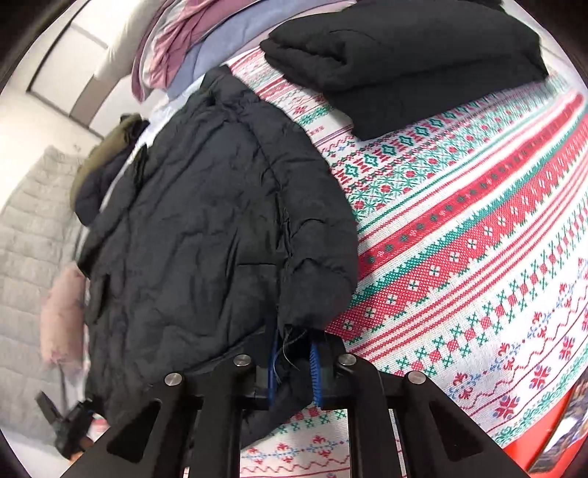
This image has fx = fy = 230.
Operator: Can you tell if the spot at pixel (324, 159) is closer to the camera than the spot at pixel (455, 206)?
Options: Yes | No
Robot: No
Operator: Can you tell if the spot at pixel (164, 293) is closer to the camera than the spot at pixel (221, 126)?
Options: No | Yes
Robot: Yes
Operator: Can you tell if the spot at pixel (204, 95) is closer to the camera than the spot at pixel (223, 179)?
Options: No | Yes
Robot: No
Operator: I'd like the distance from the camera to the spot at pixel (141, 225).
Options: 265 mm | 2462 mm | 1172 mm | 558 mm
Robot: 265 mm
Operator: Not the pixel distance, the real one: how far is the spot at pixel (324, 159) from the spot at pixel (204, 95)?
Options: 261 mm | 41 mm | 76 mm | 141 mm
Robot: 261 mm
